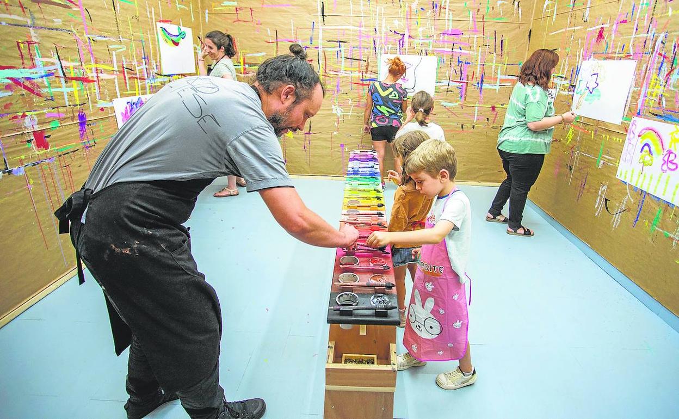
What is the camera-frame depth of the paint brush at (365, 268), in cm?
149.4
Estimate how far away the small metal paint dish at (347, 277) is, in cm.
143.3
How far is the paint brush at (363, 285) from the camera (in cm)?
136.9
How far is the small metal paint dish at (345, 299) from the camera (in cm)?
128.7
